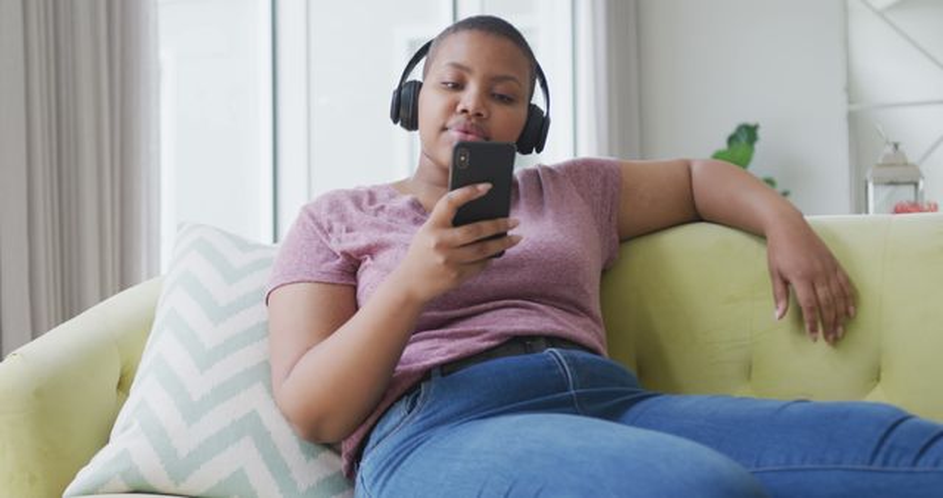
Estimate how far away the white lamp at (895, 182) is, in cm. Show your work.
Endpoints: (891, 140), (891, 213)
Real size ≈ 28.8 cm
Size in pixels = 213 - 140 = 73 px
Focal length ≈ 1060 px
Depth = focal length · real size / size in pixels = 1060 · 28.8 / 73 = 418.2 cm
